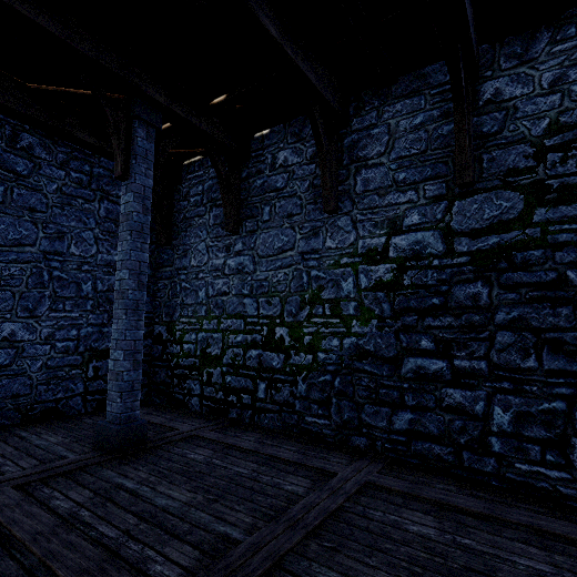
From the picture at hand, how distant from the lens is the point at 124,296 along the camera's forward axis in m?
5.22

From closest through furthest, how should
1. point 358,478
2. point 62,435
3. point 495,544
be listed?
1. point 495,544
2. point 358,478
3. point 62,435

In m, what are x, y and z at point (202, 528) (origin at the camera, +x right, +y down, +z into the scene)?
(-0.79, 2.18, 3.12)

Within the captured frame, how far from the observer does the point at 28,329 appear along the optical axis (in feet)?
21.0

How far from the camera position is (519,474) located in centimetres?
418

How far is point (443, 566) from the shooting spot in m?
2.79

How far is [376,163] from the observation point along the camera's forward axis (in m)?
6.08

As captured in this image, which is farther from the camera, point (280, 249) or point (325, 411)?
point (280, 249)

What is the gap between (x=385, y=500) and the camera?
12.7ft

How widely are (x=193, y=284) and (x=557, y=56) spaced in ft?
23.5

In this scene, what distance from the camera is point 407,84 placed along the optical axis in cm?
596

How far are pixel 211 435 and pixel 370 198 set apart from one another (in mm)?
4784

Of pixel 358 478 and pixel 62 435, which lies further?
pixel 62 435

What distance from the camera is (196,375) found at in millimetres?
7768

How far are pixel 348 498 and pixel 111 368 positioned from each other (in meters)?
3.74

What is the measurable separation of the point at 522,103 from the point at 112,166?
7835 millimetres

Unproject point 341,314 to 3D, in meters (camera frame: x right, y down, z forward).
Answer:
(0.87, 0.45, 6.10)

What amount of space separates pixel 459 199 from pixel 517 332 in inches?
79.0

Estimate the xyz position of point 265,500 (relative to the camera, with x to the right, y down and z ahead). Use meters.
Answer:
(-0.25, 2.25, 3.69)

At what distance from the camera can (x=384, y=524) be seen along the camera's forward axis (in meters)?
3.36

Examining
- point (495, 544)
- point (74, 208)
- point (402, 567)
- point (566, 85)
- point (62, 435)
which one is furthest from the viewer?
point (74, 208)

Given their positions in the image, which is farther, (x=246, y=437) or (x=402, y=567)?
(x=246, y=437)

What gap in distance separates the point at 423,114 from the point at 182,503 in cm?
626
